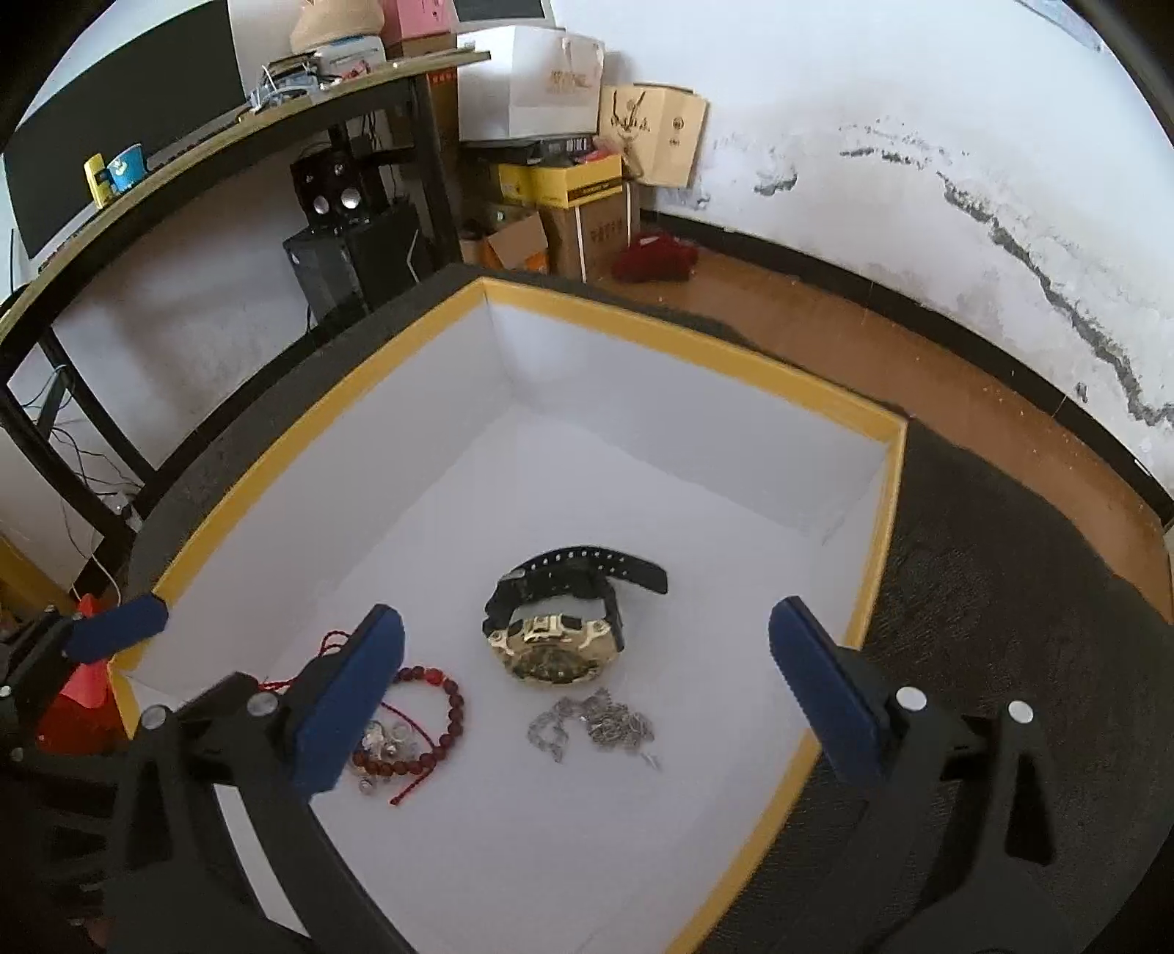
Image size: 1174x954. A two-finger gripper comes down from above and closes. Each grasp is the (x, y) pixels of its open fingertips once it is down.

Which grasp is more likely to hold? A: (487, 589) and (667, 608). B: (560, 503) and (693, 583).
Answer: A

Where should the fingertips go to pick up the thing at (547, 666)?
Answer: [[498, 561], [642, 657]]

